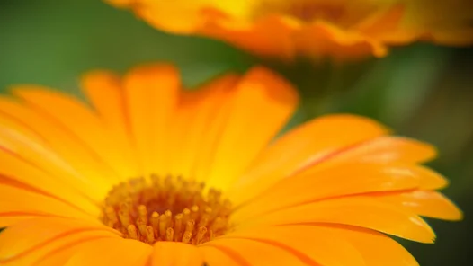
Give me the direct distance from the orange petal at (353, 217) to the flower disc florets at (166, 210). I'd say 2.9 cm.
Give me the direct distance from pixel (34, 264) to pixel (247, 191). I'd say 4.2 cm.
Give me the direct distance from pixel (277, 130) to pixel (250, 196). I'd say 1.0 cm.
